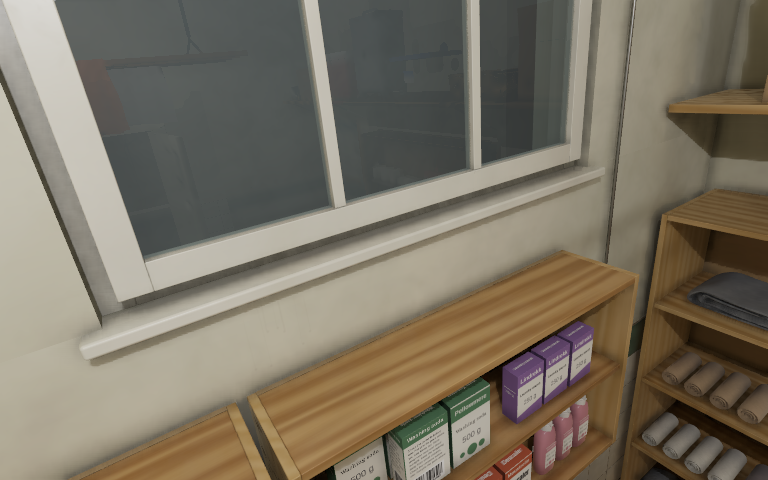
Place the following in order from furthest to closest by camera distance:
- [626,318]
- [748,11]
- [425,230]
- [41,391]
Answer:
[748,11] > [626,318] > [425,230] > [41,391]

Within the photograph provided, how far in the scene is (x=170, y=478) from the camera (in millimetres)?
632

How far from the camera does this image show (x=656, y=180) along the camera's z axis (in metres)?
1.44

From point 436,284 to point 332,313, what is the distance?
0.27 metres

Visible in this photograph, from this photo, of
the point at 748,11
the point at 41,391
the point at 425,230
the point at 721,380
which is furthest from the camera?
the point at 721,380

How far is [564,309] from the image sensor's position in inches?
37.02

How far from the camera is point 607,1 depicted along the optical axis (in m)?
1.05

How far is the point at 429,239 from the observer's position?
0.94 m

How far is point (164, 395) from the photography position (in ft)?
2.31

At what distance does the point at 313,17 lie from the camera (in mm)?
682

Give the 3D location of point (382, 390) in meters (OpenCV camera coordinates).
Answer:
(-0.003, 0.272, 0.760)

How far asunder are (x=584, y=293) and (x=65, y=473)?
1.05 meters

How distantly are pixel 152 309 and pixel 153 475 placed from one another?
0.25 meters

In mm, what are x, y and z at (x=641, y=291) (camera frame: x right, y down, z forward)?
(985, 197, 1610)

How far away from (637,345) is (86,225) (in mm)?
1881

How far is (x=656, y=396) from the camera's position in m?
1.85

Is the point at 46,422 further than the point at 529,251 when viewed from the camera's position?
No

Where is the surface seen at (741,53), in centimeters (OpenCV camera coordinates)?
(124.5, -65.0, 146.7)

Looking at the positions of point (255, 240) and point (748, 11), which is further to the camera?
point (748, 11)

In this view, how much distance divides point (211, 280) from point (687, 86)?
5.132 feet

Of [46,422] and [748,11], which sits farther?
[748,11]

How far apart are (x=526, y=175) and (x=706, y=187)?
1.05 m

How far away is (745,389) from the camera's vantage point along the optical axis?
154.8 cm
